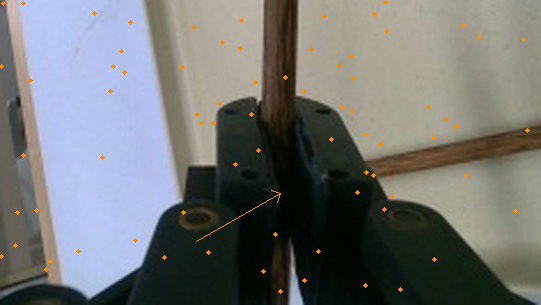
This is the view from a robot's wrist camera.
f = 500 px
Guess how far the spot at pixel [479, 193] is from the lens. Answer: approximately 14.8 centimetres
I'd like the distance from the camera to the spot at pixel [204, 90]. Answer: approximately 22.9 centimetres
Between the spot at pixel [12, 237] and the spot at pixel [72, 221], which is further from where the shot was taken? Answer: the spot at pixel [12, 237]
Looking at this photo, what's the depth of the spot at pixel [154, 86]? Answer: approximately 26.4 centimetres
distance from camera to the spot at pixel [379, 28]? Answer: approximately 16.2 centimetres
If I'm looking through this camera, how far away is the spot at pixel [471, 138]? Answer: approximately 14.7 centimetres
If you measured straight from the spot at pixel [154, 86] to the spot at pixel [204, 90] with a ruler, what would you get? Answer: approximately 4.8 centimetres
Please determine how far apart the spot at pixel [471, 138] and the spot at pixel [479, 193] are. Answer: approximately 1.6 centimetres
